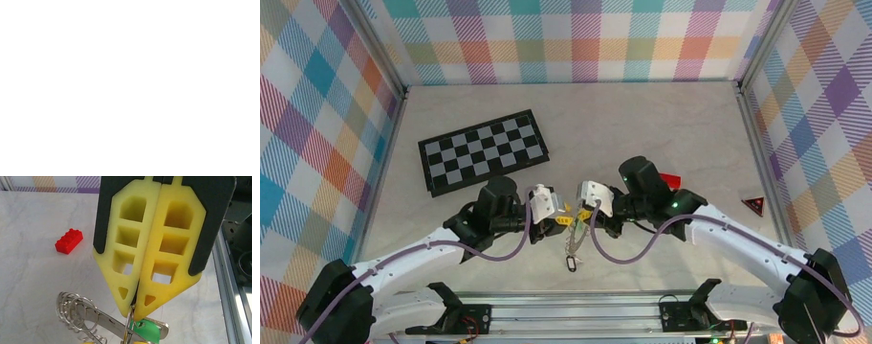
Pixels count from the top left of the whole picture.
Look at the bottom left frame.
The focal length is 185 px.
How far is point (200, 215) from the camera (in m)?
0.075
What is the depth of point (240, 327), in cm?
26.5
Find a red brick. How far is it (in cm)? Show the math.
Pixel: (69, 241)
Endpoints: (58, 252), (79, 230)
Span in the image = sqrt((79 - 58)**2 + (252 - 230)**2) = 30 px
Physical span ~ 6.8 cm
Depth = focal length * physical span / span in the image = 185 * 6.8 / 30 = 41.9 cm
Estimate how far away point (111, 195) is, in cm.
8.3
